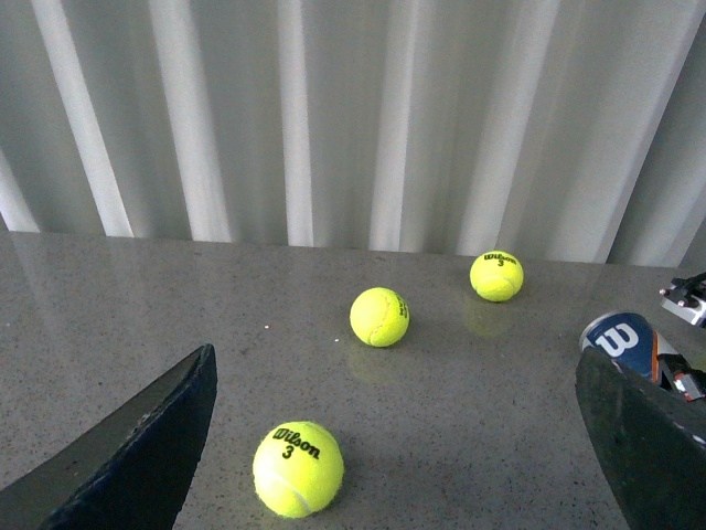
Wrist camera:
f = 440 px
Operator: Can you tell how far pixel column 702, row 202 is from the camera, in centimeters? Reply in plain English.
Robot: Looking through the camera, pixel column 702, row 202 is about 64.6 centimeters away.
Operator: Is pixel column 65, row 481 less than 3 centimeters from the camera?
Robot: no
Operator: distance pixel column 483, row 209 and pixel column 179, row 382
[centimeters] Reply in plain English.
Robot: The distance separating pixel column 483, row 209 and pixel column 179, row 382 is roughly 64.2 centimeters.
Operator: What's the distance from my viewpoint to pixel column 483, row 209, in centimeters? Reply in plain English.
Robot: Pixel column 483, row 209 lies at roughly 67.0 centimeters from the camera.
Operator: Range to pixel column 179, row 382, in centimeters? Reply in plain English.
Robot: Measured from the camera, pixel column 179, row 382 is 8.3 centimeters away.
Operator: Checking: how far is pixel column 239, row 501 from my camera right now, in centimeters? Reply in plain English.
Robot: Pixel column 239, row 501 sits 34.2 centimeters from the camera.
